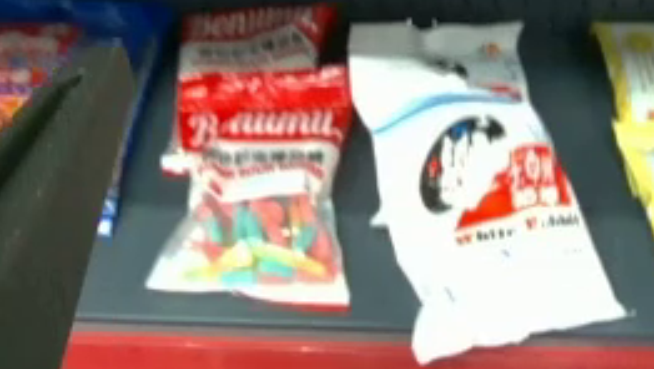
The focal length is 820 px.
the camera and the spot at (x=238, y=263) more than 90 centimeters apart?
no
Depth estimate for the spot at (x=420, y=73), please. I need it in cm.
Close to 51.4 centimeters.
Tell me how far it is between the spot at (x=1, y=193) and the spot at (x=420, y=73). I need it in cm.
I'd say 43.1 centimeters.
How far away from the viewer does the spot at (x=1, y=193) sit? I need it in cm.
Estimated at 10.0 centimeters.
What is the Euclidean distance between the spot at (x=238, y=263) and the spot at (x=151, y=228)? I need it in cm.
About 7.1 centimeters apart.
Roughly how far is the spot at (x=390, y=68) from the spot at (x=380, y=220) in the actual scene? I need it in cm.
roughly 9.6 centimeters
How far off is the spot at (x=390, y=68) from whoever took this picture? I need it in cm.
I'd say 51.4 centimeters.
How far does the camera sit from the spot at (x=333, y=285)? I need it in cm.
49.6 centimeters, roughly.
